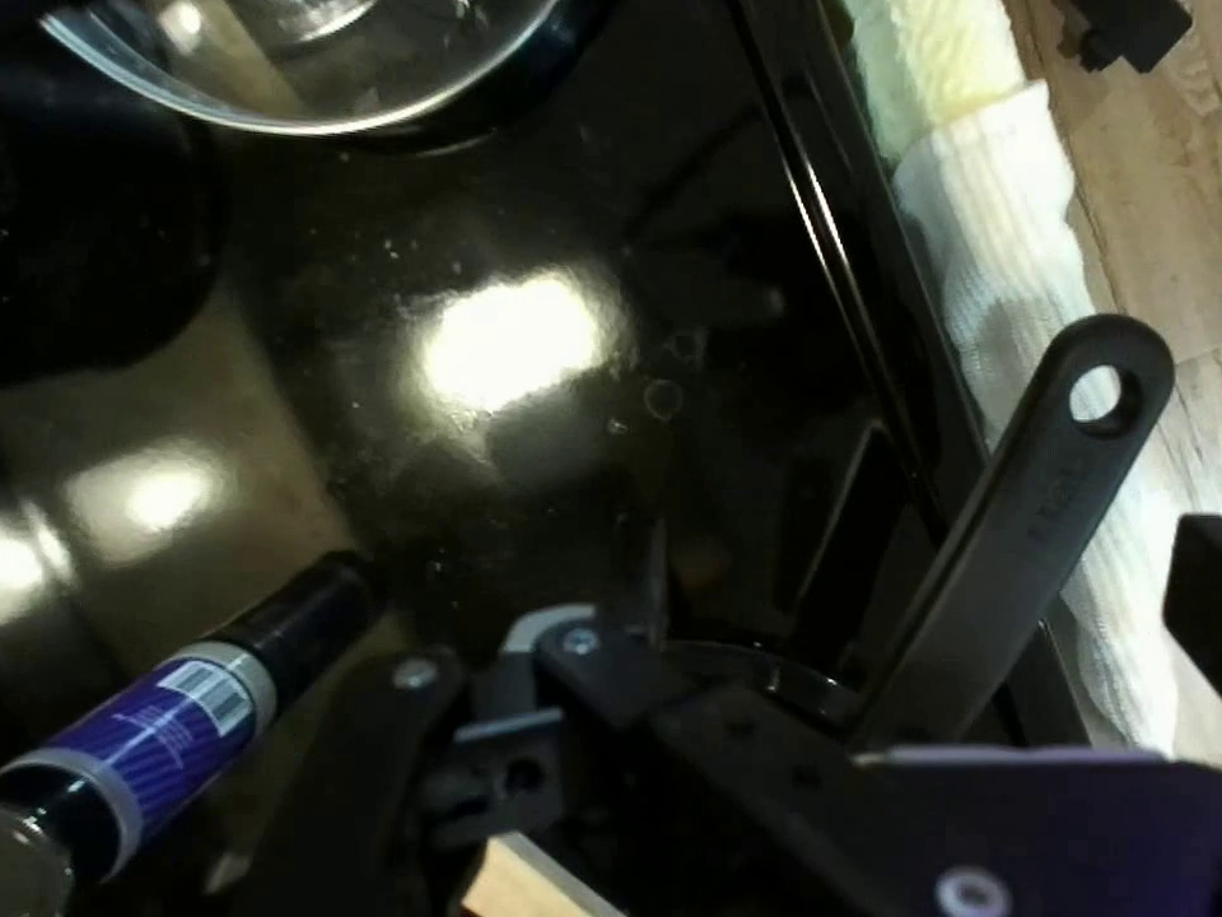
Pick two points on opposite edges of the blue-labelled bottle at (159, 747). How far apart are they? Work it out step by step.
True size: about 4.3 cm
Opposite edges: (120, 692), (195, 797)
Size in pixels = sqrt((195 - 120)^2 + (797 - 692)^2) = 129 px
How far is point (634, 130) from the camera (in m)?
0.321
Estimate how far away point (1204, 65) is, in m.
1.138
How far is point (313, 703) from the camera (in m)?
0.376
